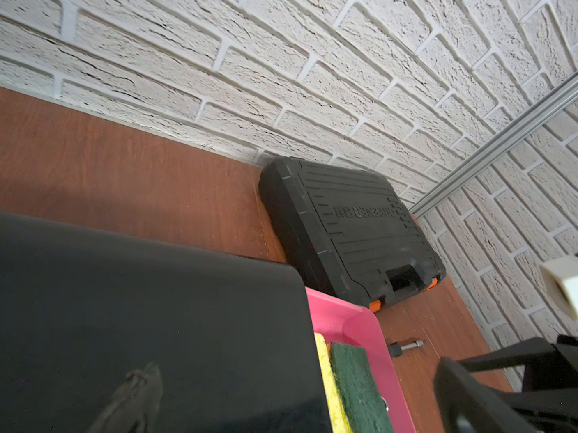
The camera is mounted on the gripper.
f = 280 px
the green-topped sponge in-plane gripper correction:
right 0.056 m / down 0.167 m
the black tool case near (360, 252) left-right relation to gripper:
right
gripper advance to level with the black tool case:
0.301 m
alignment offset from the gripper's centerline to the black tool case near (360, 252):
right 0.094 m / down 0.164 m
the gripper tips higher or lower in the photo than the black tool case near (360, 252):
lower
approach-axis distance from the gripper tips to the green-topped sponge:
0.086 m
